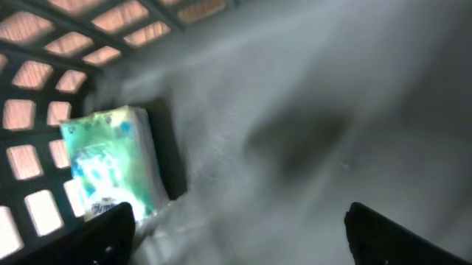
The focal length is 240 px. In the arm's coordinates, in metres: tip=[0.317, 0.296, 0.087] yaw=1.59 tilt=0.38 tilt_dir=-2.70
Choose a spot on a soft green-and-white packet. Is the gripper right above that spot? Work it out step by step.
Soft green-and-white packet: pixel (111, 165)
Going straight down, the gripper lands at: (252, 172)
Offset right in the image ~ -0.083 m
Offset up in the image ~ 0.008 m
Image right, in the arm's axes = (cos(yaw), sin(yaw)) = (cos(1.59), sin(1.59)) = (-0.019, 1.000)
Image up, in the arm's axes = (-sin(yaw), cos(yaw)) = (-1.000, -0.019)
Move = offset right * image right + offset up * image up = -0.083 * (-0.019, 1.000) + 0.008 * (-1.000, -0.019) = (-0.006, -0.083) m
New position = tip + move = (0.317, 0.296) + (-0.006, -0.083) = (0.311, 0.213) m
Length of the move = sqrt((-0.006)**2 + (-0.083)**2) = 0.083 m
Lined up (within 0.02 m)? 0.083 >= 0.02, so no
